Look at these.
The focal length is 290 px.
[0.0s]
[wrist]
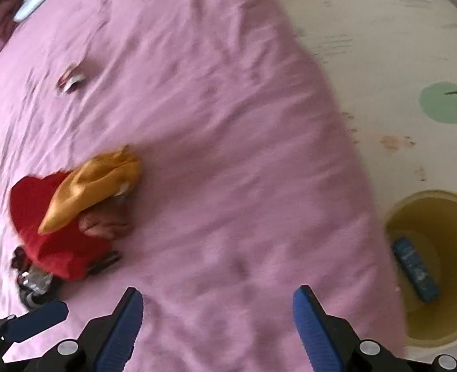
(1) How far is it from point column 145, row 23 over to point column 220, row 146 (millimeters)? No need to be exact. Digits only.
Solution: 322
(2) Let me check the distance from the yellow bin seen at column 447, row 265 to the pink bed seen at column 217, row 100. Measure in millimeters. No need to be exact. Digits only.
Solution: 662
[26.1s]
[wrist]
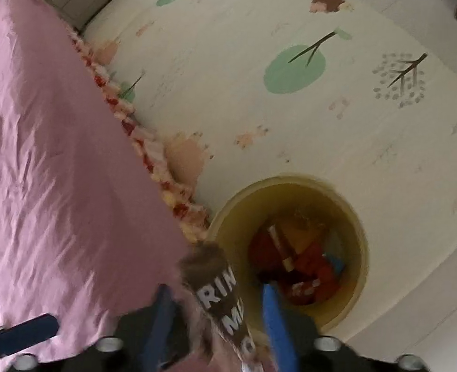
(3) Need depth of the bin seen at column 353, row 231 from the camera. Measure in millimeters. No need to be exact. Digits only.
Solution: 449
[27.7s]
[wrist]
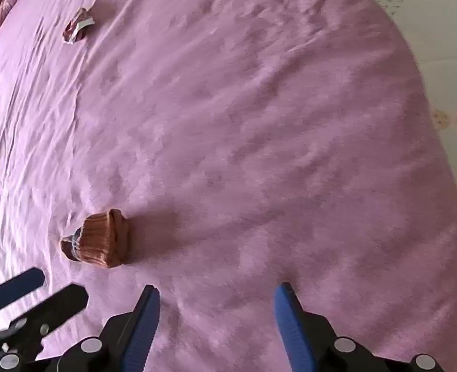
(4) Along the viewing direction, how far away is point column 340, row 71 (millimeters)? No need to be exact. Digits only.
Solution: 208
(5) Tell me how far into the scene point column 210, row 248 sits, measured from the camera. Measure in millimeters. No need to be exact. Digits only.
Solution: 225
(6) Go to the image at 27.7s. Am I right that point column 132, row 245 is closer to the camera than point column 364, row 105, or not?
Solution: no
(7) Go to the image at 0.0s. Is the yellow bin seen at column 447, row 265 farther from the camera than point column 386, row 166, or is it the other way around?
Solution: point column 386, row 166
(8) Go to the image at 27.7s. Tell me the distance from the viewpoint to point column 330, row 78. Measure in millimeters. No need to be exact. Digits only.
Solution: 211
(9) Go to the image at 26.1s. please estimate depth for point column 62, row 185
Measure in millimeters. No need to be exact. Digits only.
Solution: 352
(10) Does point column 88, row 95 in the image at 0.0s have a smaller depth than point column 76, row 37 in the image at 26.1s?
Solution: yes
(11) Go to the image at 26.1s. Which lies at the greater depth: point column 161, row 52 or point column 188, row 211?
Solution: point column 161, row 52
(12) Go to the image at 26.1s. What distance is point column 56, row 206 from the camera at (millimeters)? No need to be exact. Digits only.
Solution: 335
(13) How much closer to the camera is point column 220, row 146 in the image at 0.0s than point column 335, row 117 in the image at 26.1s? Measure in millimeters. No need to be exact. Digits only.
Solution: 423
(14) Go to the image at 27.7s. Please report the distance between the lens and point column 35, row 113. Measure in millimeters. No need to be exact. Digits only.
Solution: 426
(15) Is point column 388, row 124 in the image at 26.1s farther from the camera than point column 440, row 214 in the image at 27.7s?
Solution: yes
